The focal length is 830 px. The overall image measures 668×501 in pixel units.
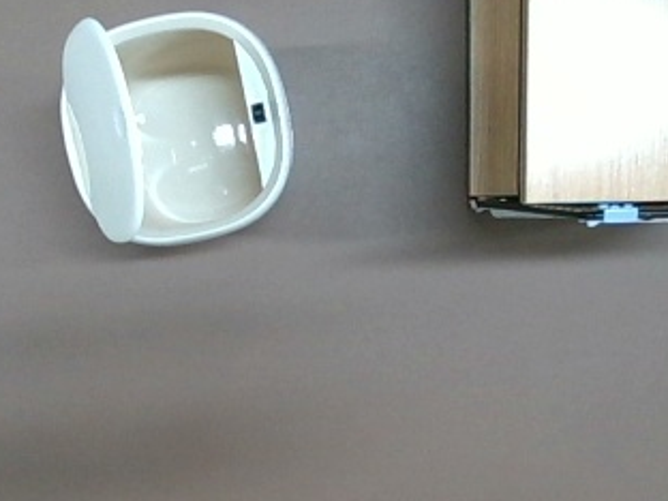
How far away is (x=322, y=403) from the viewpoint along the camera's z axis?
638mm

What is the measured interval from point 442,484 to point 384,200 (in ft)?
0.751

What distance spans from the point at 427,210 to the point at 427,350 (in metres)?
0.107

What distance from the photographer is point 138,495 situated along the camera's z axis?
25.04 inches

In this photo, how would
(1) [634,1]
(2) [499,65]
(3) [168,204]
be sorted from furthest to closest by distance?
(2) [499,65]
(3) [168,204]
(1) [634,1]

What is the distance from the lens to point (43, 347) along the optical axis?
0.624 m

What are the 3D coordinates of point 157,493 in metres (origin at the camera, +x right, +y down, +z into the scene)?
(-0.140, 0.193, 0.637)

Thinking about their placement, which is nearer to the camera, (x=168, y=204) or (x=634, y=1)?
(x=634, y=1)

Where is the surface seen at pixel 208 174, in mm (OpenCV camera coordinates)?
(-86, -51, 568)

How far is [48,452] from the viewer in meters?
0.630

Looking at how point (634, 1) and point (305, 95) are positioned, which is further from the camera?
point (305, 95)

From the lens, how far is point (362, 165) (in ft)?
2.054

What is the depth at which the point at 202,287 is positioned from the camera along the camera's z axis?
62.7 centimetres

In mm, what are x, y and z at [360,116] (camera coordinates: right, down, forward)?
(19, -98, 623)

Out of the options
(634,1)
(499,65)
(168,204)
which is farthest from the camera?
(499,65)

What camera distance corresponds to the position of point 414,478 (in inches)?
25.42

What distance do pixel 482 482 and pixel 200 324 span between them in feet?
0.838

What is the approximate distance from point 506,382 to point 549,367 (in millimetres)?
35

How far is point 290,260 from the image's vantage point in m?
0.629

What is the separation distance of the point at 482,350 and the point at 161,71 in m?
0.315

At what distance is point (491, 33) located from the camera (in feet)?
1.988

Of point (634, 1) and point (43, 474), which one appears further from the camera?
point (43, 474)

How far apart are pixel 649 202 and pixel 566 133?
62 millimetres
